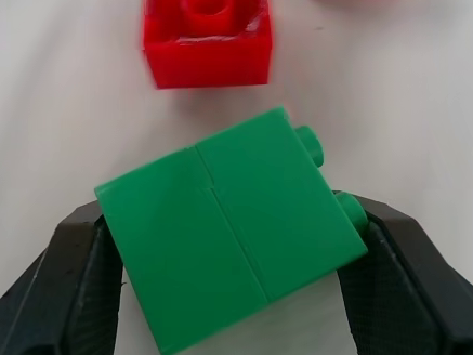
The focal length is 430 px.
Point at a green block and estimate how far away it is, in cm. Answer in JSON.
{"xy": [227, 224], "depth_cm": 7.9}
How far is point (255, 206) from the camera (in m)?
0.080
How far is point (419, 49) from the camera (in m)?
0.122
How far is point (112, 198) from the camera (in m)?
0.081
